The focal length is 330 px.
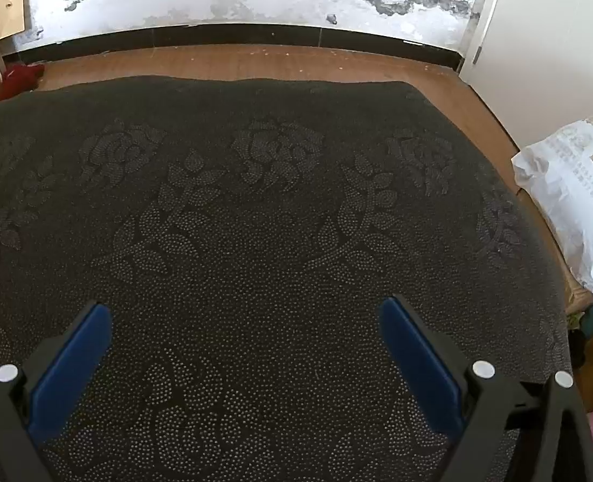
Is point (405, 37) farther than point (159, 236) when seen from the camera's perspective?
Yes

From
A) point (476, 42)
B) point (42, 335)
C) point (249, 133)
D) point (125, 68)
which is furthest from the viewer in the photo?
point (476, 42)

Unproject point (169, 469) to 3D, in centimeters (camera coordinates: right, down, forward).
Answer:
(-7.0, 14.3, 15.6)

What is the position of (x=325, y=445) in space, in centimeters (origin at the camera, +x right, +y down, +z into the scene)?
(2.3, 12.9, 18.1)

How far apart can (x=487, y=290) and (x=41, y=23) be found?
1888mm

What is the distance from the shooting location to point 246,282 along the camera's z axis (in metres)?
0.235

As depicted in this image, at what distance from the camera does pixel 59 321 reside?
191mm

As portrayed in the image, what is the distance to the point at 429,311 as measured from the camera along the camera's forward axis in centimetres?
24.1

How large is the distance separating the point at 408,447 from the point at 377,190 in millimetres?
220

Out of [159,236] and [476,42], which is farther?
[476,42]

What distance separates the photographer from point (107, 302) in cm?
20.7

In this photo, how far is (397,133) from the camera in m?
0.359

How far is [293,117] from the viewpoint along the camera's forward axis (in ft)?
1.132

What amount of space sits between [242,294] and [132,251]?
0.302 ft

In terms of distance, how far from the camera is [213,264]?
23.9 cm

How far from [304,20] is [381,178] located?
1.344 metres

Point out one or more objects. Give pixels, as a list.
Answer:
- white printed sack (591, 201)

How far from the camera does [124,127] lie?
1.003 ft
